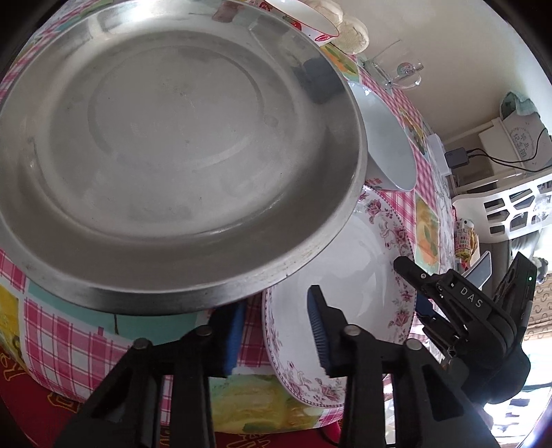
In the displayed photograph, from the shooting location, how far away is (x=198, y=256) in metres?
0.08

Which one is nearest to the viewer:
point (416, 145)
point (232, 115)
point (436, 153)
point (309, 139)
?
point (232, 115)

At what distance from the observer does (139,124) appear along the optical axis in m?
0.08

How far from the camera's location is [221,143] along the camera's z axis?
0.11m

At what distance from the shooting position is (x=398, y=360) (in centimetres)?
6.0

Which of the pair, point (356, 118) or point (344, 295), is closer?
point (356, 118)

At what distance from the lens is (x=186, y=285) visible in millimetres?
59

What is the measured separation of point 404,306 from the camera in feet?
0.61

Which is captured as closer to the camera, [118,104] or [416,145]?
[118,104]

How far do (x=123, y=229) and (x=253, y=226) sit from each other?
0.06 m

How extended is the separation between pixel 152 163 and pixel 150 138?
0.63 inches

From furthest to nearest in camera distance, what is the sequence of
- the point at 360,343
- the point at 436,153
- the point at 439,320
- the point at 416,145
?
the point at 436,153, the point at 416,145, the point at 439,320, the point at 360,343

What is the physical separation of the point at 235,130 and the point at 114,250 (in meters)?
0.09

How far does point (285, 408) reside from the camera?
12.5 cm

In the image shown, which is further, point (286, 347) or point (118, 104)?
point (286, 347)

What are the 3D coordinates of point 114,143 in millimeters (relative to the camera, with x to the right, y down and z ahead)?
(-81, -47, 77)

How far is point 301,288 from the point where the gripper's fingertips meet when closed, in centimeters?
2.3

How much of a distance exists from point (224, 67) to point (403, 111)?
1.469 ft

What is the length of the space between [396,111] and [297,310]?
42.3cm

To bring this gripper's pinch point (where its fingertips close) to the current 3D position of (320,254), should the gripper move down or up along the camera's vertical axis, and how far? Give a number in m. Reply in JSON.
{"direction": "up", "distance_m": 0.021}

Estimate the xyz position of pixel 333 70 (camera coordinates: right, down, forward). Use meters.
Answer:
(0.046, -0.132, 0.124)

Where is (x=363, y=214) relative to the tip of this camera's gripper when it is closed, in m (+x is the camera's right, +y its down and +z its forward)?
(0.081, -0.055, 0.051)

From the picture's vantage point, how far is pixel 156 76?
9.0cm

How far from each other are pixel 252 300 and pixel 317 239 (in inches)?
2.75

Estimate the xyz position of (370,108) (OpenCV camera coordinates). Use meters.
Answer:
(0.101, -0.137, 0.178)

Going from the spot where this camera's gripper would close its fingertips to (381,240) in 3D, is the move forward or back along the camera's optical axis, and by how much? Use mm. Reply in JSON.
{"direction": "forward", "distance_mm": 63}

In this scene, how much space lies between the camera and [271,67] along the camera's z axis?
0.13 m
